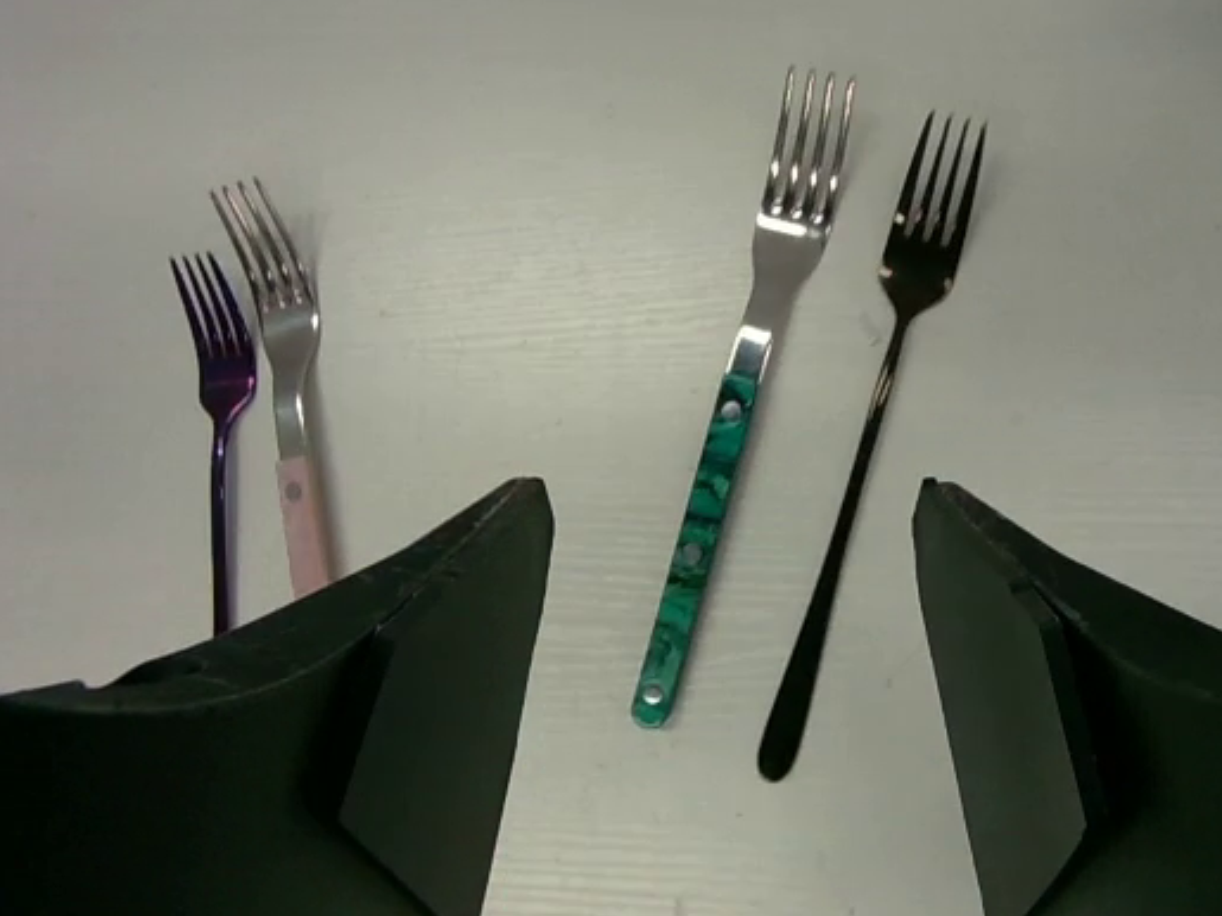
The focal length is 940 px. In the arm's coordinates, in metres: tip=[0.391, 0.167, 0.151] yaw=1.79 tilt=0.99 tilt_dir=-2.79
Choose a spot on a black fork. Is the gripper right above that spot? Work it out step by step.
Black fork: at (862, 473)
Going straight down, the gripper lands at: (828, 494)
Gap right in the picture ≈ 0.011 m
Gap up in the picture ≈ 0.007 m
Picture right, in the arm's axes = (cos(yaw), sin(yaw)) = (cos(1.79), sin(1.79)) = (-0.217, 0.976)
Picture up, in the arm's axes = (-sin(yaw), cos(yaw)) = (-0.976, -0.217)
Move = gap right · picture right + gap up · picture up = 0.011 · (-0.217, 0.976) + 0.007 · (-0.976, -0.217) = (-0.009, 0.009) m
Target = tip + move = (0.391, 0.167) + (-0.009, 0.009) = (0.382, 0.176) m
Length of the move = √((-0.009)² + 0.009²) = 0.013 m
Lined up (within 0.02 m)? 0.013 < 0.02, so yes
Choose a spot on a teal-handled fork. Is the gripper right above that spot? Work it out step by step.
Teal-handled fork: at (705, 530)
Going straight down, the gripper lands at: (828, 494)
Gap right in the picture ≈ -0.037 m
Gap up in the picture ≈ -0.011 m
Picture right, in the arm's axes = (cos(yaw), sin(yaw)) = (cos(1.79), sin(1.79)) = (-0.217, 0.976)
Picture up, in the arm's axes = (-sin(yaw), cos(yaw)) = (-0.976, -0.217)
Move = gap right · picture right + gap up · picture up = -0.037 · (-0.217, 0.976) + (-0.011) · (-0.976, -0.217) = (0.019, -0.034) m
Target = tip + move = (0.391, 0.167) + (0.019, -0.034) = (0.410, 0.133) m
Length of the move = √(0.019² + (-0.034)²) = 0.039 m
Lined up (within 0.02 m)? 0.039 ≥ 0.02, so no
